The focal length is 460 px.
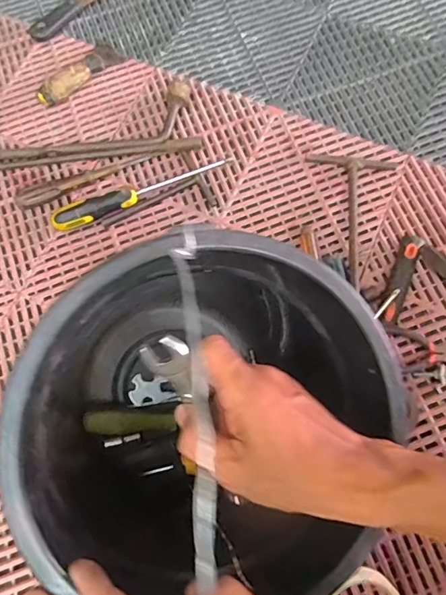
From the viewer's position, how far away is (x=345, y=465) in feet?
0.908

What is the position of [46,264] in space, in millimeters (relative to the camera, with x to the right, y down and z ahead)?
(-238, -45, 622)

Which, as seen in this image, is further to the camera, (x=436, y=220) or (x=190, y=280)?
(x=436, y=220)

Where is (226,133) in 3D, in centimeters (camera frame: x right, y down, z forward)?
(0.5, -23.9, 67.1)

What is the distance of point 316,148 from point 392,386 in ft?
1.393

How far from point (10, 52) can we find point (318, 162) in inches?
20.80

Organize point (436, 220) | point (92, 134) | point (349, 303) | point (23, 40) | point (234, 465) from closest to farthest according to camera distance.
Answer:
point (234, 465), point (349, 303), point (436, 220), point (92, 134), point (23, 40)

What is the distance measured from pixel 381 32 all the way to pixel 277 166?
297 millimetres

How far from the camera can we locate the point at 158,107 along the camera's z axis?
69.2 cm

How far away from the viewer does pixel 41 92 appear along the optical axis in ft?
2.209

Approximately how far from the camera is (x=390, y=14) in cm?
73.4

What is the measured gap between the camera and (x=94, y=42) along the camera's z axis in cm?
74.2

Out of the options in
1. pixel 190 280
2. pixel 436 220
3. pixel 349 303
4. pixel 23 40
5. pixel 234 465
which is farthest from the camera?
pixel 23 40

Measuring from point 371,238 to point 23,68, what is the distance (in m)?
0.601

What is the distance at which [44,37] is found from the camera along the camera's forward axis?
0.730m

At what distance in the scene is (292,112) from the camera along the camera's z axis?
0.676 metres

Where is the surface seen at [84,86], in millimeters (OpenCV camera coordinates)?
(-213, -324, 710)

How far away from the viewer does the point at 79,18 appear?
75.6 cm

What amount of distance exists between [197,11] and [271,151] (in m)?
0.303

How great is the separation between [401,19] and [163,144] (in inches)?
17.01

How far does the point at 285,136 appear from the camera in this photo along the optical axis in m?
0.662

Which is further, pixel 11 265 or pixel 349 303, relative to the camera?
pixel 11 265

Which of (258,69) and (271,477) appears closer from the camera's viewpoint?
(271,477)
